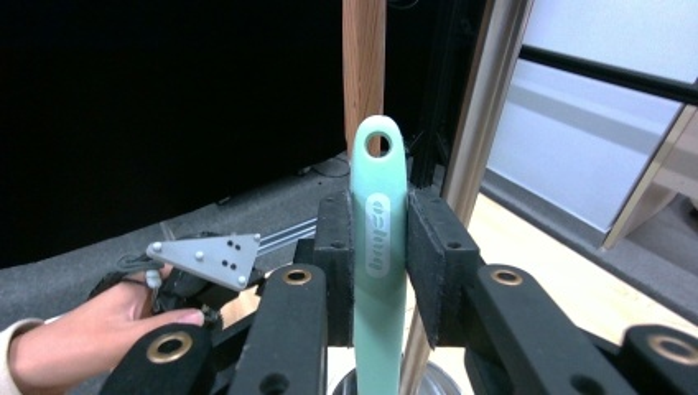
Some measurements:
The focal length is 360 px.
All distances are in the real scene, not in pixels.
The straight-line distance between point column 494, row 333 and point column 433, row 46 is 4.8 ft.
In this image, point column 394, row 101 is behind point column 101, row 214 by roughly 1.3 ft.
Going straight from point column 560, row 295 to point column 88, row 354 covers 1.7 ft.
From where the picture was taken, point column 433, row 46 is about 4.5 ft away.
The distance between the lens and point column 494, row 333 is 0.2 ft.
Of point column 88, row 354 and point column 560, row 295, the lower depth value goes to point column 88, row 354.
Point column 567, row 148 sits 4.6 ft from the camera.
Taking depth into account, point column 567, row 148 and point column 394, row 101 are 2.4 ft apart.
